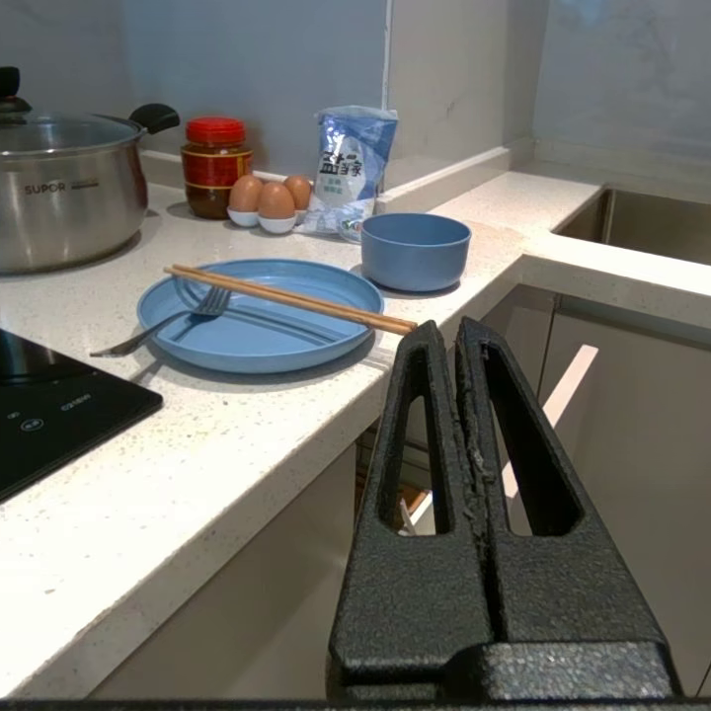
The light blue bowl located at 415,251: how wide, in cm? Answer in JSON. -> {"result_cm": 10.6}
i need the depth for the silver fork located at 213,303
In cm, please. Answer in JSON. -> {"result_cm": 57.4}
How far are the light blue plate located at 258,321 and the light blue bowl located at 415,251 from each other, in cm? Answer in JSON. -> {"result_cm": 16.6}
